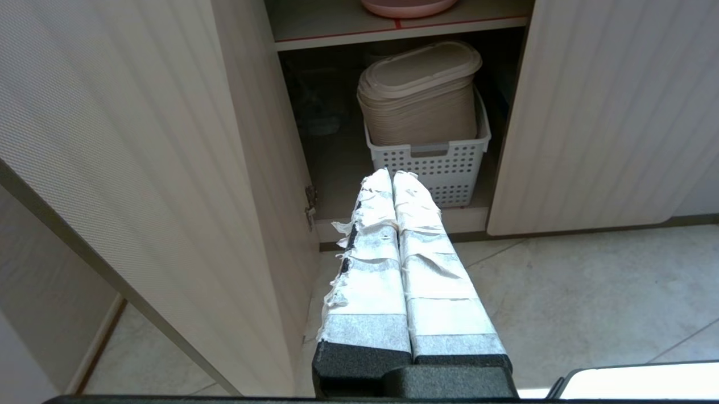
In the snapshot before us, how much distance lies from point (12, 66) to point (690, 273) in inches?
44.03

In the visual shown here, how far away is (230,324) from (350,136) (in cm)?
75.8

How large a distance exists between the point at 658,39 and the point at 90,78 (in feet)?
2.37

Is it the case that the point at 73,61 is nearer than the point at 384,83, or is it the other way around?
the point at 73,61

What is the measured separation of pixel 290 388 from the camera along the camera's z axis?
2.248 feet

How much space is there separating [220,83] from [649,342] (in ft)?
2.88

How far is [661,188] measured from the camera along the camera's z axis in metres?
0.76

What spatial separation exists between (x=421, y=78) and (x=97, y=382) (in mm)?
902

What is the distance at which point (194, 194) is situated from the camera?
1.322 feet

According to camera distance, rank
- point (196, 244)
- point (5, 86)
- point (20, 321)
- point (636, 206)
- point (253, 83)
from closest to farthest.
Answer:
point (5, 86) → point (196, 244) → point (253, 83) → point (20, 321) → point (636, 206)

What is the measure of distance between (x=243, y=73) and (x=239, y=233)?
0.21 meters

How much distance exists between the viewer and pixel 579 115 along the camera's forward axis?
25.13 inches

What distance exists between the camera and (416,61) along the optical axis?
74.7 centimetres

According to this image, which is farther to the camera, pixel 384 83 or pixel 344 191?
pixel 344 191

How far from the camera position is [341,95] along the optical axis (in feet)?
3.98

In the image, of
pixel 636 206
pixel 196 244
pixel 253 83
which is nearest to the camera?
pixel 196 244

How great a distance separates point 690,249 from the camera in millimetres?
825

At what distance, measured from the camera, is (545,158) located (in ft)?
2.30

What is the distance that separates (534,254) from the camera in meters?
0.87

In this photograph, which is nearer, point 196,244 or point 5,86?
point 5,86

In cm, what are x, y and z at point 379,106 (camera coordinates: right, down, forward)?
(4.1, -18.9, 72.9)

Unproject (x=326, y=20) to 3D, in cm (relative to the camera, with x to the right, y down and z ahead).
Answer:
(-6.2, -34.8, 70.7)

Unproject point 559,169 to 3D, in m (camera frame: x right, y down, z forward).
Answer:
(0.396, -0.064, 0.723)
